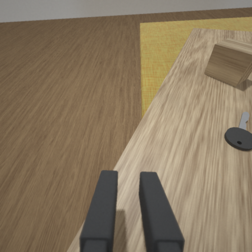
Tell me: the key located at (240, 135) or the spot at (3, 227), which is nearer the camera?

key located at (240, 135)

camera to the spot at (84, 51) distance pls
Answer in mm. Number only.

2216

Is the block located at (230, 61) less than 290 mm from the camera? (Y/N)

Y.

